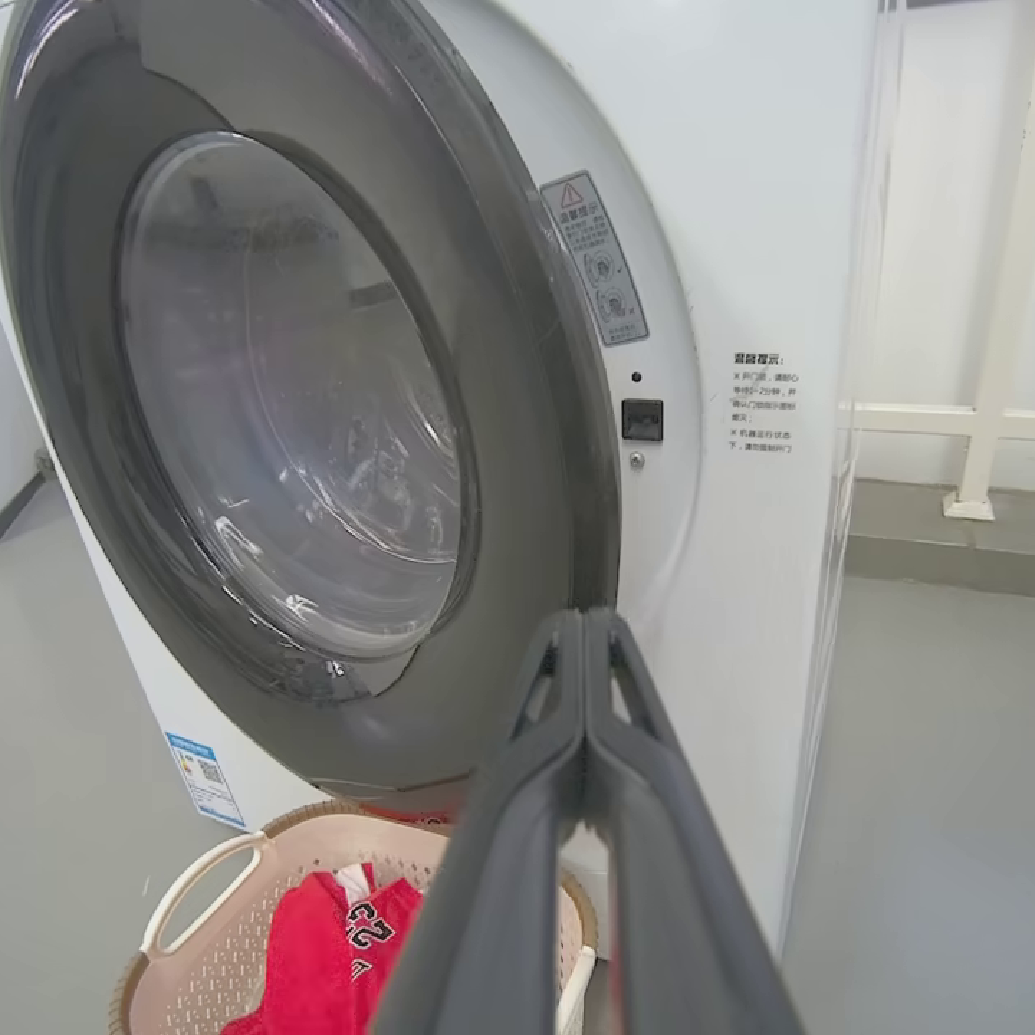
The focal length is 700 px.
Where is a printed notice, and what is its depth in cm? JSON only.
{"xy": [762, 397], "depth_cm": 32.8}
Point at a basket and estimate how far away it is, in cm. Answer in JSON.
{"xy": [193, 979], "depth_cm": 50.5}
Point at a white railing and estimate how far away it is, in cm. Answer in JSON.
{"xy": [985, 421], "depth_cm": 111.6}
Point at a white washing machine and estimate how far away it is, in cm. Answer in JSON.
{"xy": [327, 325], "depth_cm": 45.6}
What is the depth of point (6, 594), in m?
1.38
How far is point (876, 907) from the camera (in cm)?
63.6
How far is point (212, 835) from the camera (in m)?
0.77
